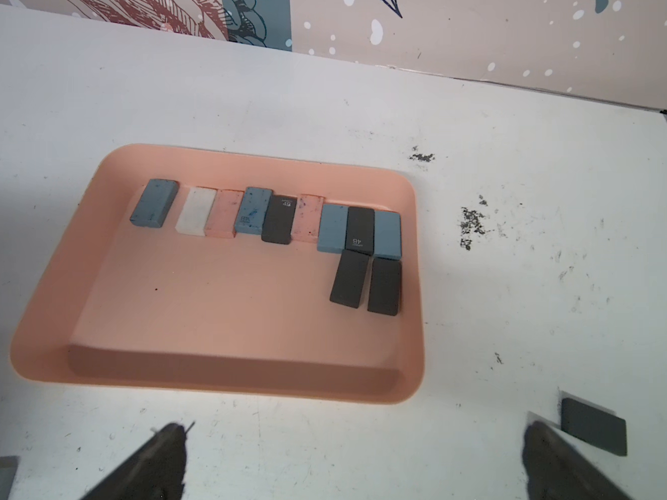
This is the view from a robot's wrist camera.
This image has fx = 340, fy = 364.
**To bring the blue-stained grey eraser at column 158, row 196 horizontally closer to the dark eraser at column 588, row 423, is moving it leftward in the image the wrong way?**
yes

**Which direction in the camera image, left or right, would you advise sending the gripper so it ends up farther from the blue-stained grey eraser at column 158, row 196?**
right

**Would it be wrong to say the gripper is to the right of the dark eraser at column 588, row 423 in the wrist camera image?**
yes

